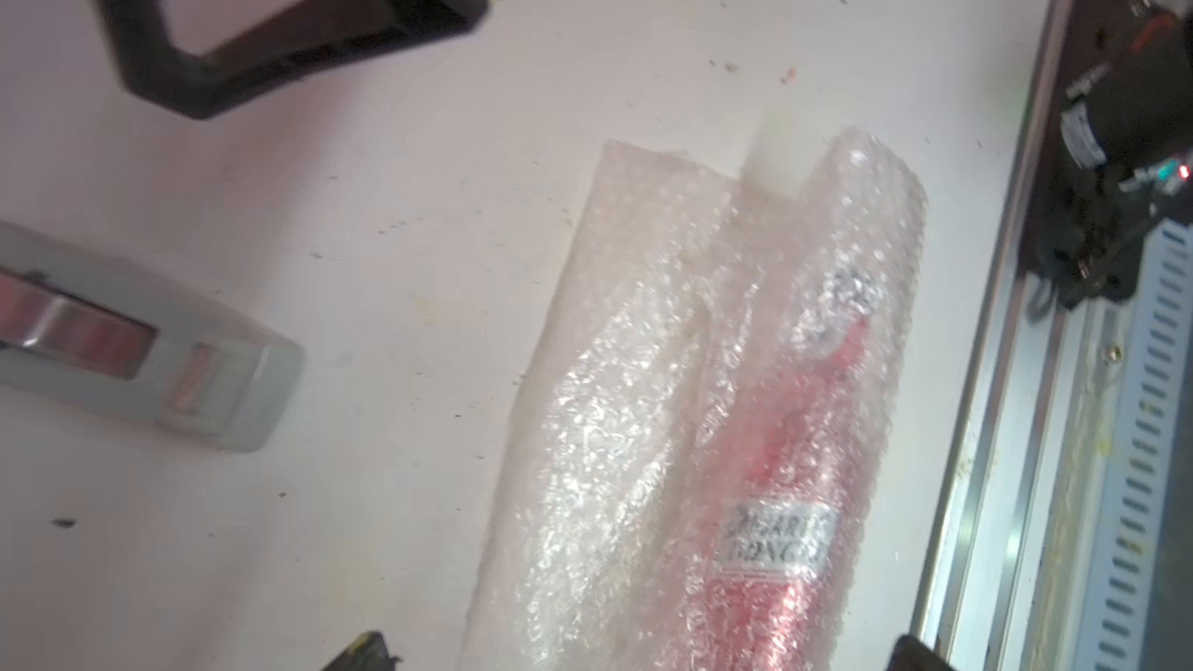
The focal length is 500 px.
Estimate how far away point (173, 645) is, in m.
0.214
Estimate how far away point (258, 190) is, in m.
0.242
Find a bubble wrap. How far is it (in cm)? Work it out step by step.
Location: (702, 413)
Edges: (508, 448), (860, 534)
Apparent span = √((860 - 508)² + (534 - 448)²) = 362 px
Actual span ≈ 16.2 cm
Depth = focal length · actual span / apparent span = 500 · 16.2 / 362 = 22.4 cm
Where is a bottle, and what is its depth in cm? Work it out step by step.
Location: (771, 529)
Edges: (697, 507), (850, 543)
Apparent span = √((850 - 697)² + (543 - 507)²) = 157 px
Actual span ≈ 6.4 cm
Depth = focal length · actual span / apparent span = 500 · 6.4 / 157 = 20.4 cm
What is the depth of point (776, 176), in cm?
28.0
